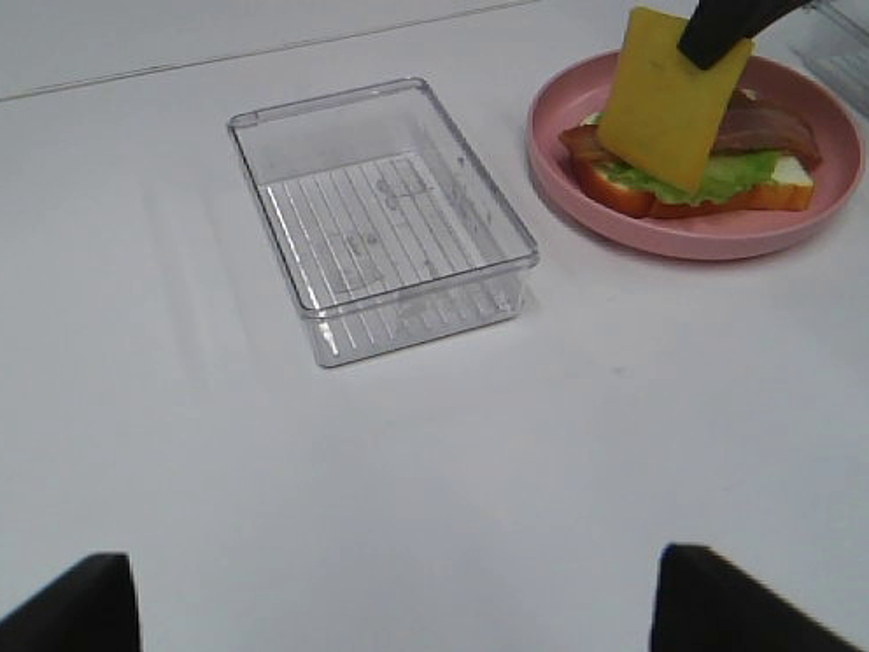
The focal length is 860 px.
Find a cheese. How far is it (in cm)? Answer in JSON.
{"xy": [666, 106], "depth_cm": 50.3}
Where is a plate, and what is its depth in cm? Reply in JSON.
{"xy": [736, 235], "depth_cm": 49.8}
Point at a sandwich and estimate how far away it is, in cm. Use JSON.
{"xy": [764, 162], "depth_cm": 53.5}
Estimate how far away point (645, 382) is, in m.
0.462
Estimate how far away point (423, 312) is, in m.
0.468
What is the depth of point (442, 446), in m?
0.437
